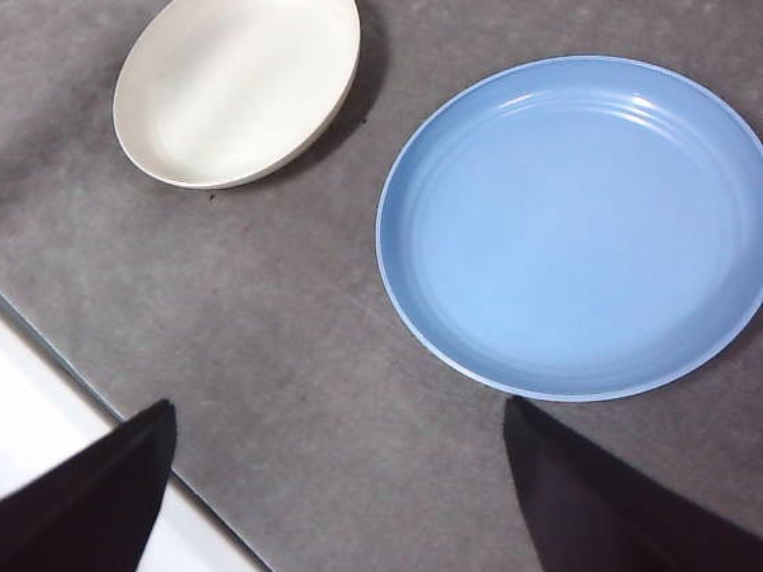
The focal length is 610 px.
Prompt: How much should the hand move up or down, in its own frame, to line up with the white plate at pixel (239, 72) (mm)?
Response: 44 up

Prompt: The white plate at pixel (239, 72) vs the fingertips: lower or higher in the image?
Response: higher

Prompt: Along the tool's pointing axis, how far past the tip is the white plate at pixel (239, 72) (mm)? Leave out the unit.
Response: 390

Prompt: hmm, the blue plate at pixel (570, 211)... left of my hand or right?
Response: right

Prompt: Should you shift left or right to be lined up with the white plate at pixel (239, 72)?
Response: left

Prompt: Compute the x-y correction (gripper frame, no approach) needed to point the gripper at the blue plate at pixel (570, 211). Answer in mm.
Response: 130 right, then 21 down

